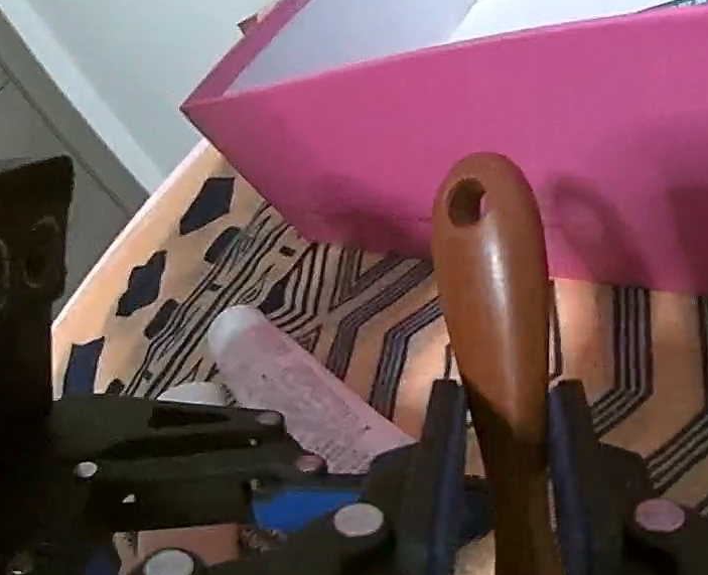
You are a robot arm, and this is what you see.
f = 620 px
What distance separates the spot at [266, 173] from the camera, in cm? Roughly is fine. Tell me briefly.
Depth: 30 centimetres.
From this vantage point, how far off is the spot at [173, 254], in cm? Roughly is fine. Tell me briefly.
Approximately 46 centimetres.
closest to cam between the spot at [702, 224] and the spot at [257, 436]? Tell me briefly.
That's the spot at [702, 224].
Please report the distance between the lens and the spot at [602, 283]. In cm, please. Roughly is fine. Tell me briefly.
It's 21 centimetres away.
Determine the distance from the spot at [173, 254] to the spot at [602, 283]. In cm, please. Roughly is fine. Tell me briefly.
34 centimetres or so.
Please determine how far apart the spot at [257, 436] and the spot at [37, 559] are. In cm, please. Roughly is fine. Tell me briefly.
Best guess: 7 centimetres.
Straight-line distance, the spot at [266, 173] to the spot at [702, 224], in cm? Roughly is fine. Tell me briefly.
Estimated: 21 centimetres.
